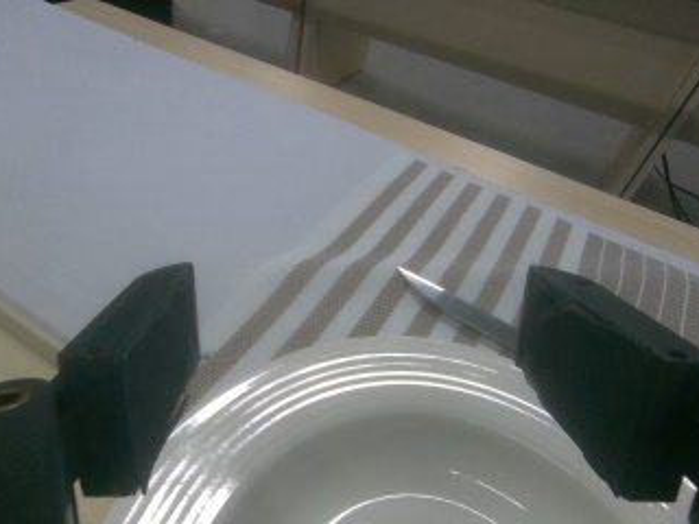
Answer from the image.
Prompt: Which object lies further away from the lens, the plate at 376,448 or the spot at 151,167?
Response: The spot at 151,167.

Prompt: Does the spot at 523,254 fall at a range of less than 20 cm from the camera? (Y/N)
Response: N.

Prompt: Which is closer: the spot at 547,217, the spot at 108,405?
Response: The spot at 108,405.

Prompt: Looking at this photo, is the spot at 411,278 or the spot at 5,339 farther from where the picture was taken?
Response: The spot at 411,278.

Prompt: Tell me the distance from the camera to the spot at 481,125.
Response: 201.3 cm.

Prompt: how far away is the plate at 376,448 from the spot at 108,405
Response: 13.5 cm.

